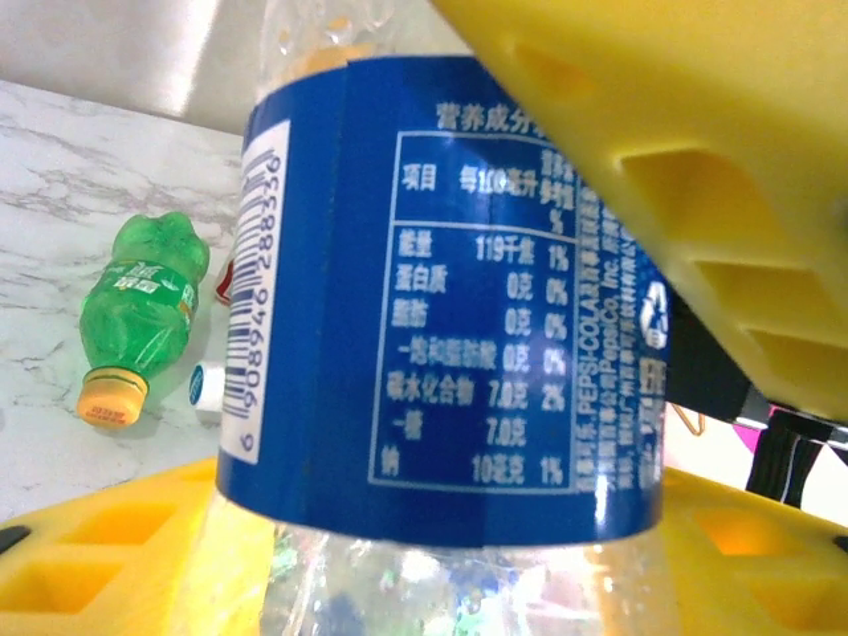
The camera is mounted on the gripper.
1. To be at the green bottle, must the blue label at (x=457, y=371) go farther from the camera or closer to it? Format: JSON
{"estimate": "farther"}
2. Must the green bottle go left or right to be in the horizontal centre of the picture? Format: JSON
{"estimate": "right"}
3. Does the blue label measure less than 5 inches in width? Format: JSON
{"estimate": true}
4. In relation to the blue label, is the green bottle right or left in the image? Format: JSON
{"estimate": "left"}
